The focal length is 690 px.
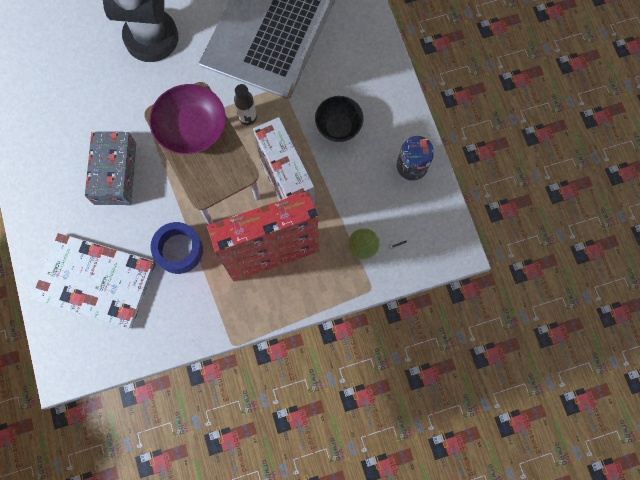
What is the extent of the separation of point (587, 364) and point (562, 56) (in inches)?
46.99

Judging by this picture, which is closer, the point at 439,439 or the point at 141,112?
the point at 141,112

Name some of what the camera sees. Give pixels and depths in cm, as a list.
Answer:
- box (282, 161): 140.6 cm
- jar (415, 158): 151.9 cm

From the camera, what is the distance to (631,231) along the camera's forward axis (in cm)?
252.0

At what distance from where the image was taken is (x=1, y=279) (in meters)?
2.475

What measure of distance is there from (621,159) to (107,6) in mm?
1944

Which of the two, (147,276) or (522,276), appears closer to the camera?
(147,276)

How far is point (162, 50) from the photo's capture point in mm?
1662

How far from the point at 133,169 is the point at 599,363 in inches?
67.73

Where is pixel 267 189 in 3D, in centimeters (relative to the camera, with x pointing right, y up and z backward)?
(-12.2, 11.8, -160.6)

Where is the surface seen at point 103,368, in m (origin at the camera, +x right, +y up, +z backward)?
(-0.472, -0.280, -1.502)

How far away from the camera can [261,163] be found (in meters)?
1.612

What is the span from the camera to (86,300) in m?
1.517

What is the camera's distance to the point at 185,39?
1708 millimetres

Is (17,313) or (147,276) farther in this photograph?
(17,313)

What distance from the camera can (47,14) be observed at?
1.726 meters

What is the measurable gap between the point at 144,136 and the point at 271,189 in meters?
0.333

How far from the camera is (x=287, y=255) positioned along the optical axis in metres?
1.498
